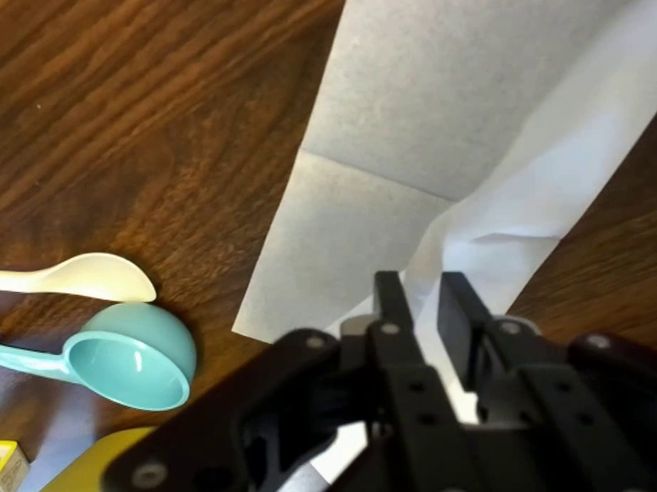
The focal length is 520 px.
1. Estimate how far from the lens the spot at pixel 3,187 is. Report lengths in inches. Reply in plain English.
From where the picture was taken, the spot at pixel 3,187 is about 9.2 inches away.
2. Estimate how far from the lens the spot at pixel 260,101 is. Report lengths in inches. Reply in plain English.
From where the picture was taken, the spot at pixel 260,101 is about 7.9 inches away.
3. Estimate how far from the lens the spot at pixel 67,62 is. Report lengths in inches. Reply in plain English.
From where the picture was taken, the spot at pixel 67,62 is about 7.8 inches away.
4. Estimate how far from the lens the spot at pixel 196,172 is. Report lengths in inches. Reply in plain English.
From where the picture was taken, the spot at pixel 196,172 is about 8.7 inches away.
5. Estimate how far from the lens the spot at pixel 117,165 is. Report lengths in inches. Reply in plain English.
From where the picture was taken, the spot at pixel 117,165 is about 8.7 inches away.
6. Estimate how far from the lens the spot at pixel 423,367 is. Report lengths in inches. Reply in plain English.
From where the picture was taken, the spot at pixel 423,367 is about 4.1 inches away.
